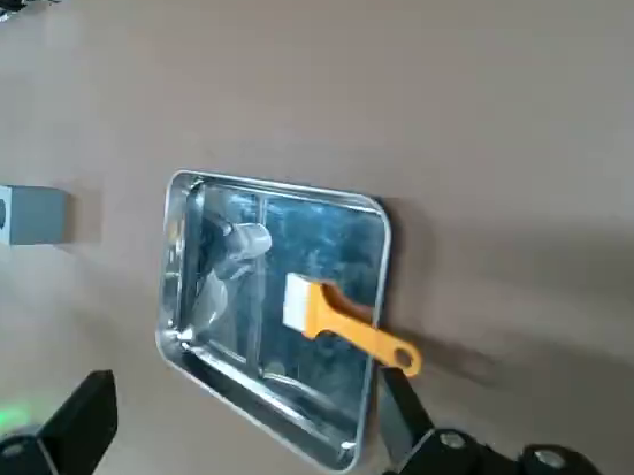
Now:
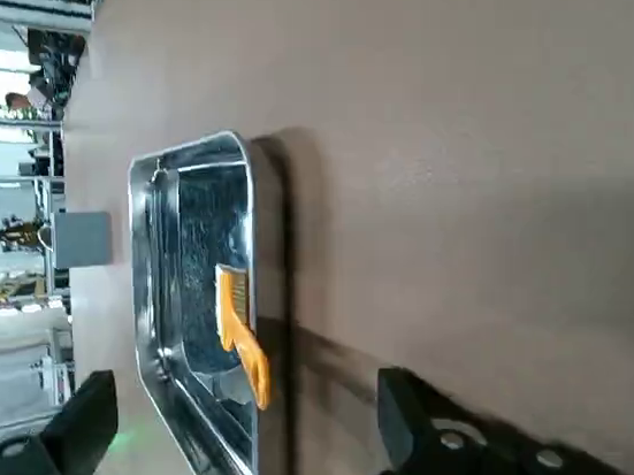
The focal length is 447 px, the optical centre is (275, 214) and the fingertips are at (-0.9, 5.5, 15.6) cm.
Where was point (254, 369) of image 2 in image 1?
[398, 352]
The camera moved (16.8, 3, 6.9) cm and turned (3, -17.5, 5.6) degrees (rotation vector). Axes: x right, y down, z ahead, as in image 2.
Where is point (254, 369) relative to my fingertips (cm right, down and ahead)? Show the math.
Match in image 1: (398, 352)
Lens distortion: small
With the camera's turn undone = (398, 352) rotated by (-3, 17.5, -5.6) degrees = (586, 380)
Parallax in x = 586 − 254 = 332 px
Pixels from centre = 586 − 275 = 311 px
Depth = (focal length × move right − pixels from centre × move ahead) / parallax = (447 × 16.8 − 311 × 6.9) / 332 = (7509.6 − 2145.9) / 332 = 5363.7 / 332 = 16.2 cm
Right of the camera = (x − centre x) × depth / focal length = (254 − 275) × 16.2 / 447 = -0.8 cm
Down from the camera = (y − centre y) × depth / focal length = (369 − 214) × 16.2 / 447 = 5.6 cm
From the fingertips = (right, down, depth) − fingertips = (-0.8, 5.6, 16.2) − (-0.9, 5.5, 15.6) = (0.1, 0.1, 0.6) cm
Would the fingertips close on that exact spot? maybe
